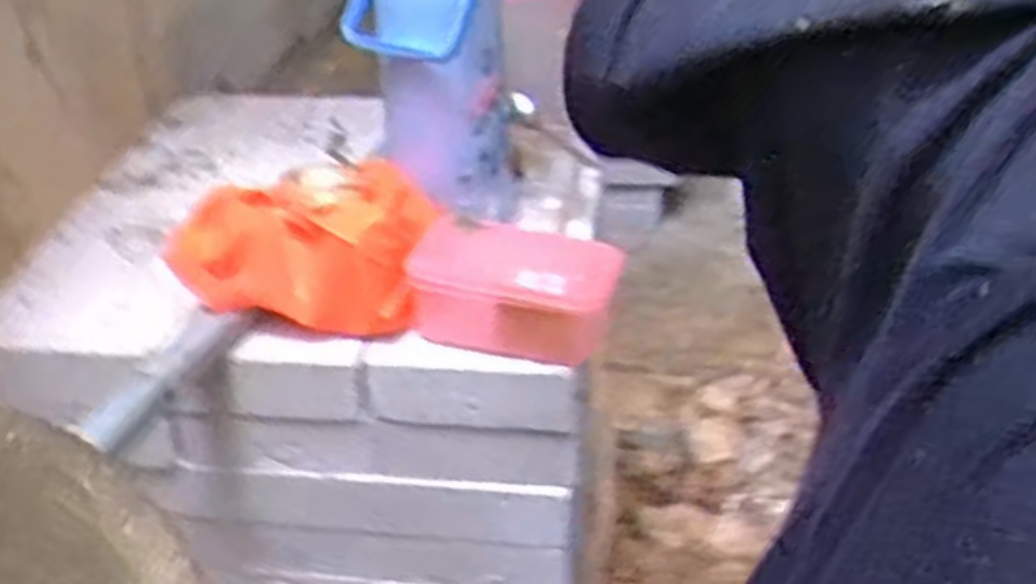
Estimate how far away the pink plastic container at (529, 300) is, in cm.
102.7
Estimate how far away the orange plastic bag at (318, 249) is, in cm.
106.8
